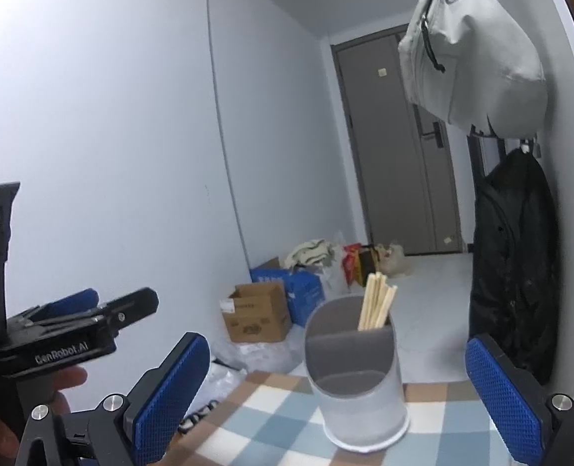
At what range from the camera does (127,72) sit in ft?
3.480

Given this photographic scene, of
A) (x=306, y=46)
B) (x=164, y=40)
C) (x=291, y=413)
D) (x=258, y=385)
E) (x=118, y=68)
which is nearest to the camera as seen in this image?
(x=291, y=413)

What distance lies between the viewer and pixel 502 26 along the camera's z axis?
24.5cm

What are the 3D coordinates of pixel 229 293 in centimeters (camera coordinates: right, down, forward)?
(-28.4, 28.8, 146.2)

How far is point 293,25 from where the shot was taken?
2146mm

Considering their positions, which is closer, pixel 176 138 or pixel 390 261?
pixel 176 138

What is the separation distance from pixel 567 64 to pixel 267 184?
1.663 metres

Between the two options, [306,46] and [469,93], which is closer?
[469,93]

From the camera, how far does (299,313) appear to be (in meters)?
1.461

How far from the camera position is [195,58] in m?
1.361

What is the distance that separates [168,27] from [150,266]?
1139 millimetres

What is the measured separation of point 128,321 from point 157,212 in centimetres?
112.7

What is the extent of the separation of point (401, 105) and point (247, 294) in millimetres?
1937

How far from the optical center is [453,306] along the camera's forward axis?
1.397 metres

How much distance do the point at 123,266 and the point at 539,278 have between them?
1.224 meters

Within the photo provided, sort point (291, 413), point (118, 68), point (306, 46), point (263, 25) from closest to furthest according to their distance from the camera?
point (291, 413) < point (118, 68) < point (263, 25) < point (306, 46)

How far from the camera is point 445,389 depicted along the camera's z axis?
36.3 cm

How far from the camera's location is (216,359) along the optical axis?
51.20 inches

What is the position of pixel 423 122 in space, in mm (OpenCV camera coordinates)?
(1067, -907, 2189)

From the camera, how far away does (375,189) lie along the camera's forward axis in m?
2.592

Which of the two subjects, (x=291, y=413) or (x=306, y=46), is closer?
(x=291, y=413)

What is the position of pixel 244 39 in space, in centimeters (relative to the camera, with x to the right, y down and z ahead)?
(-31.9, -122.3, 167.1)

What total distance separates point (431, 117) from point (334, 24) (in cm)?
129.1
